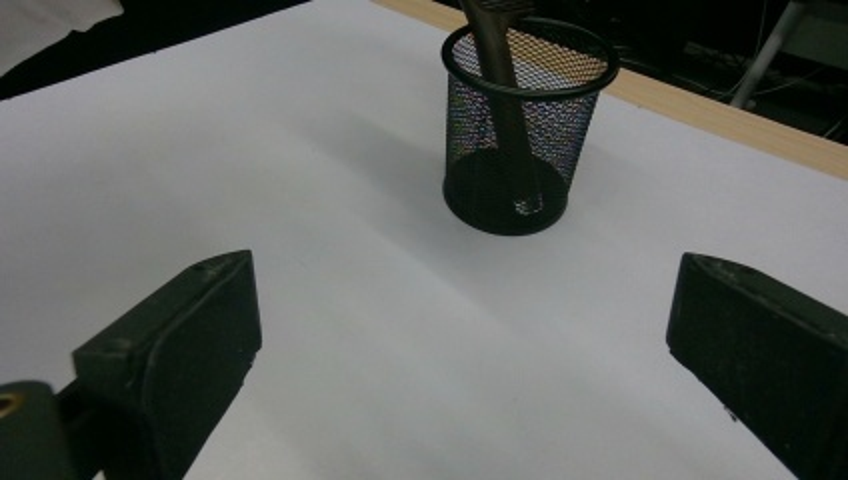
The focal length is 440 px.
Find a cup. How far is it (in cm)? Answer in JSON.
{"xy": [529, 121], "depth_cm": 21.2}
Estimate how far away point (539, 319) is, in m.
0.231
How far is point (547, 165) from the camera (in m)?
0.236
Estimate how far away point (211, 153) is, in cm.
32.8
